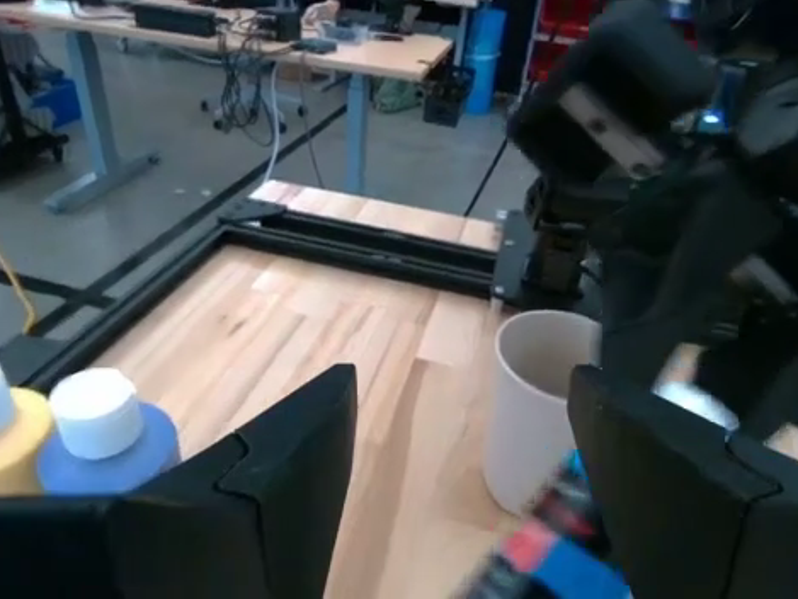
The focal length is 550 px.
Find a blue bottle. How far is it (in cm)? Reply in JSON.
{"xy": [111, 448], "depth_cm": 20.2}
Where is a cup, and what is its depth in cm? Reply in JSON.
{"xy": [545, 341], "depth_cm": 35.6}
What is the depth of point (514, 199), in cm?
292.7
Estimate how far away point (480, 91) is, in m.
3.877
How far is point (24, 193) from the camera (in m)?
2.373
